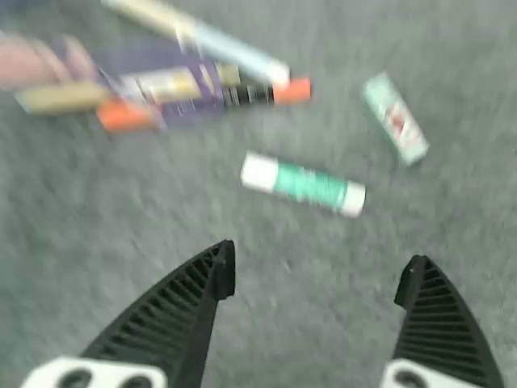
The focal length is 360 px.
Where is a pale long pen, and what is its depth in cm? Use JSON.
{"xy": [203, 36], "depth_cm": 24.2}
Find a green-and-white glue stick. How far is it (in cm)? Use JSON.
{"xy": [303, 184], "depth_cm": 23.5}
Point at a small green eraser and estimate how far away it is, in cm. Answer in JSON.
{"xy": [396, 119], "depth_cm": 23.9}
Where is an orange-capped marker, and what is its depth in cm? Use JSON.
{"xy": [250, 95], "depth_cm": 24.6}
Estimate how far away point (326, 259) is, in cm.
25.1
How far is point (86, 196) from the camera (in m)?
0.244
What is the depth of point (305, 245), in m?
0.250
